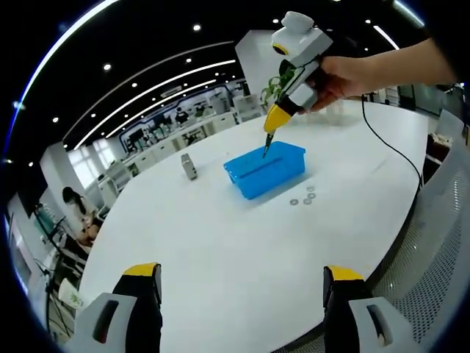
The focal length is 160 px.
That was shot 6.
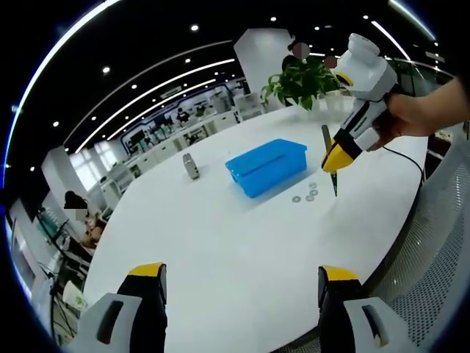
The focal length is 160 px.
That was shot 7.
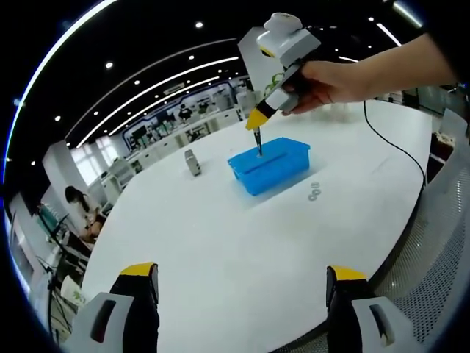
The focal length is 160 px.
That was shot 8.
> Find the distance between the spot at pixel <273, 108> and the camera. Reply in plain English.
The z-distance from the camera to the spot at pixel <273, 108> is 18.9 cm.
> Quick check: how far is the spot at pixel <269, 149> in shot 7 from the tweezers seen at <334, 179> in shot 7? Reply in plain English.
The distance from the spot at pixel <269, 149> in shot 7 to the tweezers seen at <334, 179> in shot 7 is 23.3 cm.
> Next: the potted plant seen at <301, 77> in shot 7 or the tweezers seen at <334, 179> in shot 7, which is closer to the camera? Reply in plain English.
Looking at the potted plant seen at <301, 77> in shot 7 and the tweezers seen at <334, 179> in shot 7, the camera sits closer to the tweezers.
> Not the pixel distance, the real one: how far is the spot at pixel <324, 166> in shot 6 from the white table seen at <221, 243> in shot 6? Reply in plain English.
The Euclidean distance from the spot at pixel <324, 166> in shot 6 to the white table seen at <221, 243> in shot 6 measures 28.9 cm.
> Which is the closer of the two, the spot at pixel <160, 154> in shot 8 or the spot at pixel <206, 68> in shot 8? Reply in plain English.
When the spot at pixel <160, 154> in shot 8 and the spot at pixel <206, 68> in shot 8 are compared by distance to the camera, the closer is the spot at pixel <160, 154> in shot 8.
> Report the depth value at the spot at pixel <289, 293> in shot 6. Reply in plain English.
Measured from the camera, the spot at pixel <289, 293> in shot 6 is 14.9 cm away.
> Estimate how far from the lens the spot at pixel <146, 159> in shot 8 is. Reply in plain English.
The depth of the spot at pixel <146, 159> in shot 8 is 229.2 cm.
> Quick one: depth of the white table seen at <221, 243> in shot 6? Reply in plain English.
The z-distance from the camera to the white table seen at <221, 243> in shot 6 is 24.7 cm.
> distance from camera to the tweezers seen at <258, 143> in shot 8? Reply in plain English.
Relative to the camera, the tweezers seen at <258, 143> in shot 8 sits at a depth of 26.6 cm.
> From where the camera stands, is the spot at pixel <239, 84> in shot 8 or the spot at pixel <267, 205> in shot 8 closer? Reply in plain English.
Checking the spot at pixel <239, 84> in shot 8 against the spot at pixel <267, 205> in shot 8, the one with less depth is the spot at pixel <267, 205> in shot 8.
